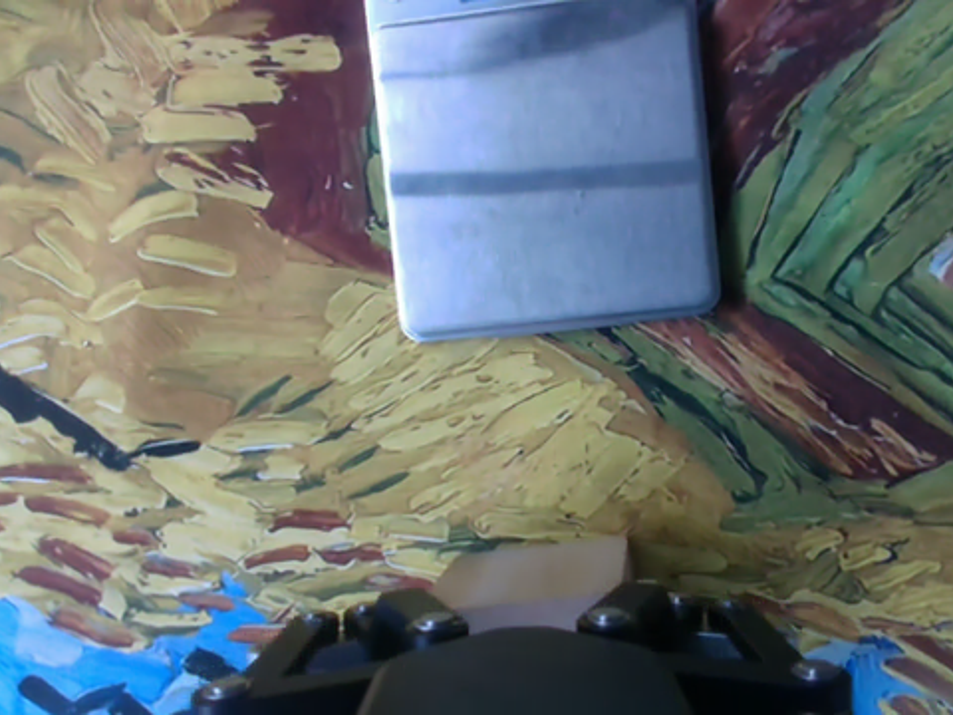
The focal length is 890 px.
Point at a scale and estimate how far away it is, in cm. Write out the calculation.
Position in the image: (546, 163)
Opposite edges: (384, 173), (706, 144)
Span in pixels = √((706 − 384)² + (173 − 144)²) = 323 px
Real span ≈ 10.0 cm
Depth = focal length × real span ÷ span in pixels = 890 × 10.0 ÷ 323 = 27.6 cm
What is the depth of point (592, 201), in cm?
27.3
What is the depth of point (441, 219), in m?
0.279
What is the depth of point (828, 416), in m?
0.279
